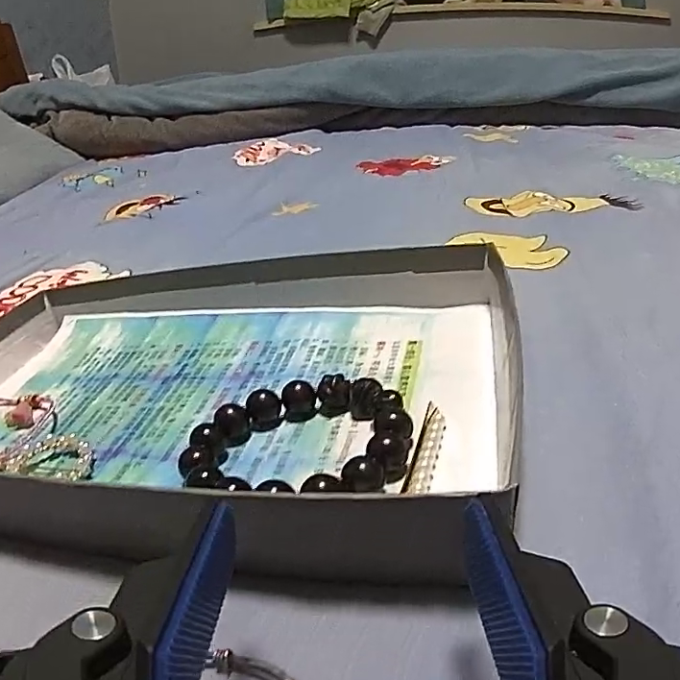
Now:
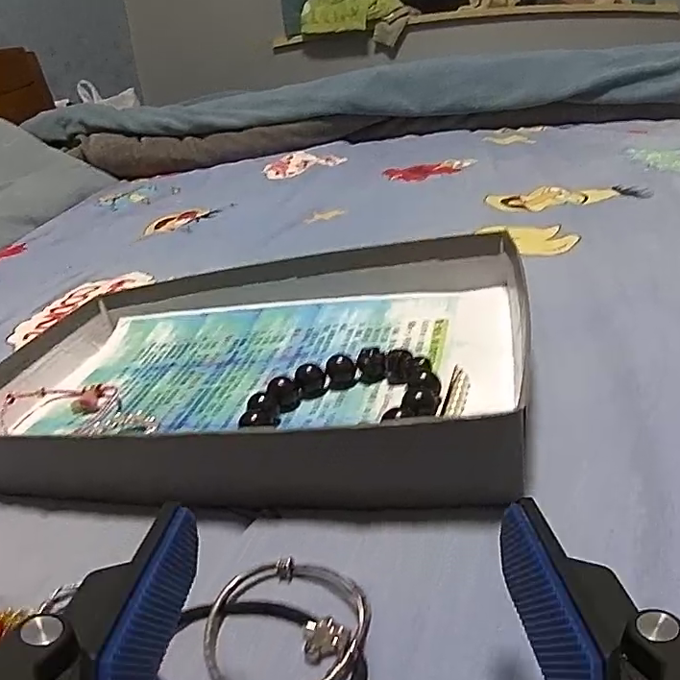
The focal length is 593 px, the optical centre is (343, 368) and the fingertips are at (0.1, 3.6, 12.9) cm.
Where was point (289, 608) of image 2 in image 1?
out of view
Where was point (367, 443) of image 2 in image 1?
[330, 513]
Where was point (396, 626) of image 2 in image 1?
out of view
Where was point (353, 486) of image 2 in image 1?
[311, 557]
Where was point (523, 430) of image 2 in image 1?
[514, 502]
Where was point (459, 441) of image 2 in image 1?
[437, 515]
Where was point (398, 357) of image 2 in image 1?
[364, 388]
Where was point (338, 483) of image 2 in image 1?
[293, 554]
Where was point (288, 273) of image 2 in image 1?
[250, 276]
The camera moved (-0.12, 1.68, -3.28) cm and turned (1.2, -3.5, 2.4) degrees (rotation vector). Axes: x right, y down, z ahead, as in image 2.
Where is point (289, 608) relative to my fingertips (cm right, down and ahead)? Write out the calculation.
Match in image 1: out of view, so can't triangulate
Depth ≈ 15.5 cm
Right of the camera ≈ -1.5 cm
Down from the camera ≈ 6.7 cm
From the fingertips = (right, down, depth) - fingertips = (-1.5, 6.7, 15.5) - (0.1, 3.6, 12.9) = (-1.6, 3.1, 2.6) cm
Between the fingers? no
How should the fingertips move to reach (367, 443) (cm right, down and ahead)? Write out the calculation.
Match in image 1: (330, 513)
Lens distortion: small
Without the rotation = (330, 513) rotated by (-1.2, 3.5, -2.4) degrees = (373, 526)
Parallax in y = 526 - 443 = 83 px
Pixels from centre = 526 - 368 = 158 px
Depth = (focal length * move down - pixels from centre * move ahead) / parallax = (593 * 1.68 - 158 * (-3.28)) / 83 = (996.24 - (-518.24)) / 83 = 1514.48 / 83 = 18.2 cm
Right of the camera = (x - centre x) * depth / focal length = (367 - 343) * 18.2 / 593 = 0.7 cm
Down from the camera = (y - centre y) * depth / focal length = (443 - 368) * 18.2 / 593 = 2.3 cm
From the fingertips = (right, down, depth) - fingertips = (0.7, 2.3, 18.2) - (0.1, 3.6, 12.9) = (0.6, -1.3, 5.3) cm
Between the fingers? no
